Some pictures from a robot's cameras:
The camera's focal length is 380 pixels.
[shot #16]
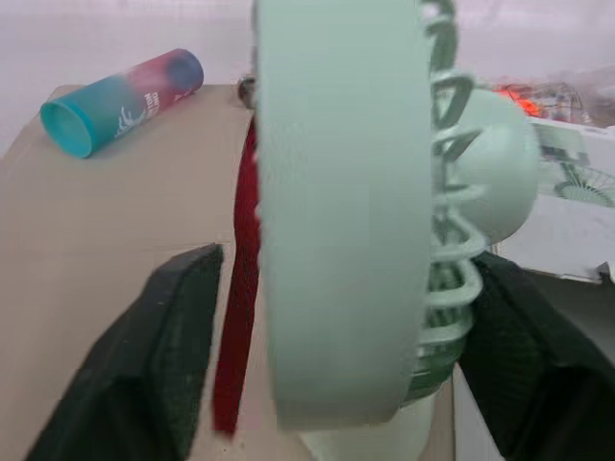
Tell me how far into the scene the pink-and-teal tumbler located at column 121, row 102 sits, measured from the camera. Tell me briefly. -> About 43.1 centimeters from the camera.
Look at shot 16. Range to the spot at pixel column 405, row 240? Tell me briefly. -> 5.9 centimeters, roughly.
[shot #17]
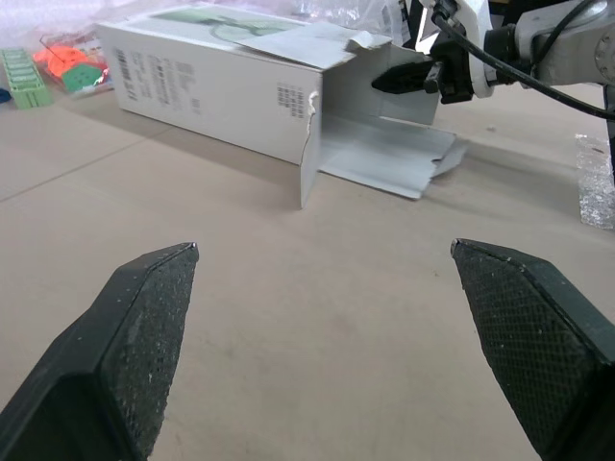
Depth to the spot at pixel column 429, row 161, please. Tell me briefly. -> Maybe 34.9 centimeters.
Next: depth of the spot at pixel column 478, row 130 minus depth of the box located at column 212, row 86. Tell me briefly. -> About 9.6 centimeters.
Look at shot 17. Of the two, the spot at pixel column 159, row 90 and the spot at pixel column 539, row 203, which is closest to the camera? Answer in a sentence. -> The spot at pixel column 539, row 203 is in front.
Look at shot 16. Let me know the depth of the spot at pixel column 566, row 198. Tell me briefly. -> 27.7 centimeters from the camera.
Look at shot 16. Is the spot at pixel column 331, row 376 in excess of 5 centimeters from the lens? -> Yes
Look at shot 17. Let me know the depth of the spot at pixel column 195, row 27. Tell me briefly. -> Looks like 35.3 centimeters.
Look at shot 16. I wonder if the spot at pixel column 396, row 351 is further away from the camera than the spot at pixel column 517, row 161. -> No
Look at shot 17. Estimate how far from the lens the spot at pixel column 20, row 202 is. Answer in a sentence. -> The spot at pixel column 20, row 202 sits about 26.1 centimeters away.
